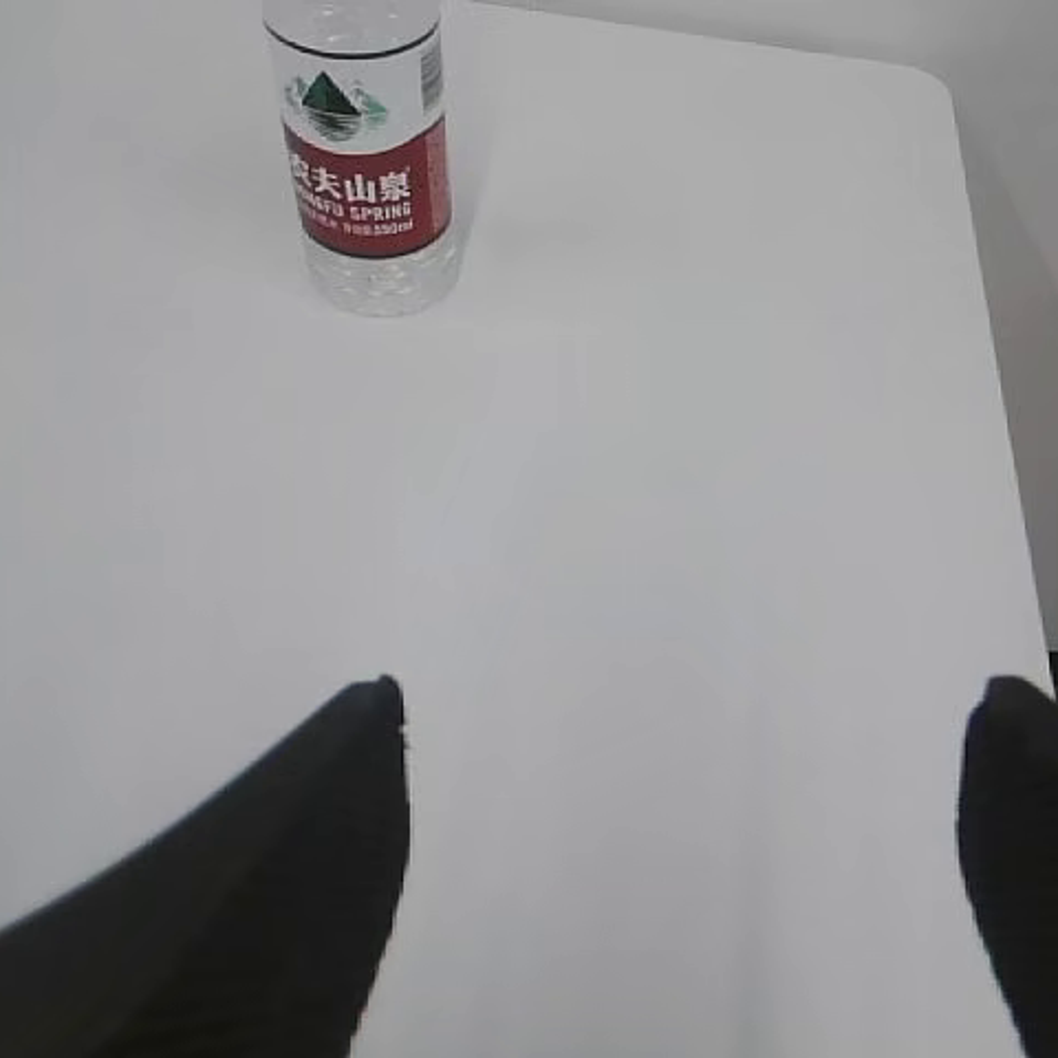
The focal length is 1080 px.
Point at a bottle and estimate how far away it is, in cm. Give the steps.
Position in the image: (360, 67)
Endpoints: (288, 160), (447, 149)
Apparent span = sqrt((447 - 288)^2 + (160 - 149)^2) = 159 px
True span ≈ 6.0 cm
Distance from the camera = focal length * true span / apparent span = 1080 * 6.0 / 159 = 40.8 cm
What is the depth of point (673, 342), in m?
0.488
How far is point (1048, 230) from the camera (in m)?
0.762
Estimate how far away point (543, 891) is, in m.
0.332
